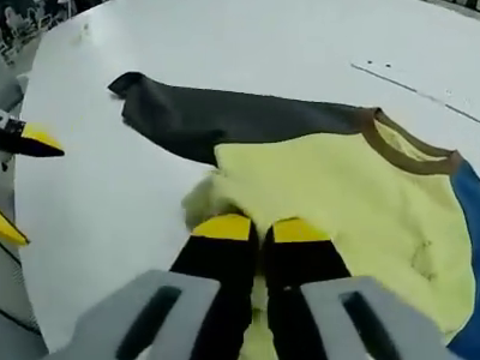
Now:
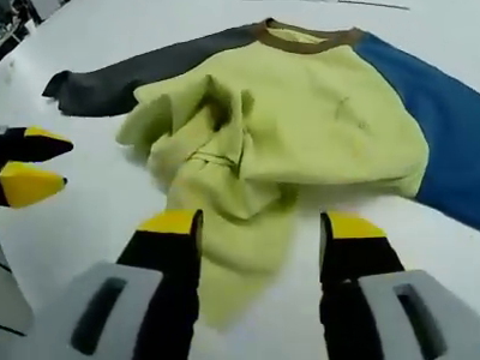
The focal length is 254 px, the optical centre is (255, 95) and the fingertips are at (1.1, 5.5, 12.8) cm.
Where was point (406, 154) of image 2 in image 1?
[452, 314]
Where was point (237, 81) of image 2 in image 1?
[329, 179]
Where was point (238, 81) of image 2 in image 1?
[330, 180]
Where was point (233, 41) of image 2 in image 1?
[335, 123]
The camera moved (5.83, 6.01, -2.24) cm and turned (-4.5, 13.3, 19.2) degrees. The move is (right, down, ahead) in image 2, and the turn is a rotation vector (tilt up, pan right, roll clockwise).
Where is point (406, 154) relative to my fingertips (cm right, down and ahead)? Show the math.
Match in image 1: (452, 314)
Lens distortion: too large to triangulate
Depth ~ 16.1 cm
Right of the camera ~ 11.1 cm
Down from the camera ~ 4.4 cm
Offset = (right, down, depth) - fingertips = (11.1, 4.4, 16.1) - (1.1, 5.5, 12.8) = (10.0, -1.1, 3.3) cm
Would the fingertips close on that exact spot? no
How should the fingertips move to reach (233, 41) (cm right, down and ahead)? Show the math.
Match in image 1: (335, 123)
Lens distortion: small
Corrected for the turn = (335, 123) rotated by (4.5, -13.3, -19.2) degrees = (276, 85)
Parallax in y = 85 - 41 = 44 px
Pixels from centre = 85 - 95 = -10 px
Depth = (focal length * move down - pixels from centre * move ahead) / parallax = (254 * 6.01 - (-10) * (-2.24)) / 44 = (1526.54 - 22.4) / 44 = 1504.14 / 44 = 34.2 cm
Right of the camera ~ -3.1 cm
Down from the camera ~ -7.4 cm
Offset = (right, down, depth) - fingertips = (-3.1, -7.4, 34.2) - (1.1, 5.5, 12.8) = (-4.2, -12.9, 21.4) cm
Would the fingertips close on that exact spot? no
